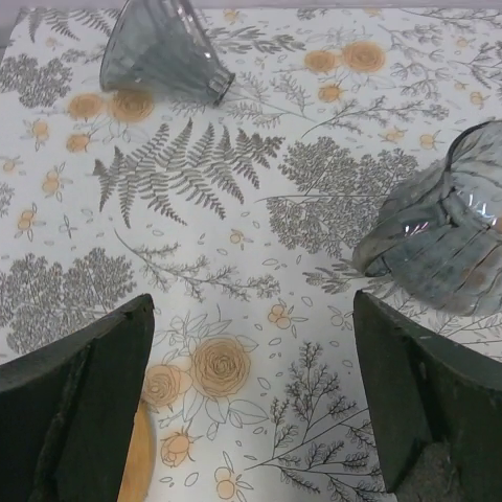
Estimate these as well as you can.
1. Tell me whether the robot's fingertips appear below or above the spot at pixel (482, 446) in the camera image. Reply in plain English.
In the camera image, the robot's fingertips are above the spot at pixel (482, 446).
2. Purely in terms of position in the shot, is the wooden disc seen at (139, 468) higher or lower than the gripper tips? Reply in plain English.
In the shot, the wooden disc seen at (139, 468) appears lower than the gripper tips.
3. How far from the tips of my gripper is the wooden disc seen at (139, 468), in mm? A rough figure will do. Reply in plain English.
Something like 152 mm.
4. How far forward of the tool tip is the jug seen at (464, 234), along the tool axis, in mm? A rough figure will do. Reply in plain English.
Estimated 66 mm.
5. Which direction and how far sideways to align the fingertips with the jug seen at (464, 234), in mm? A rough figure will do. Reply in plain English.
My estimate is 113 mm right.
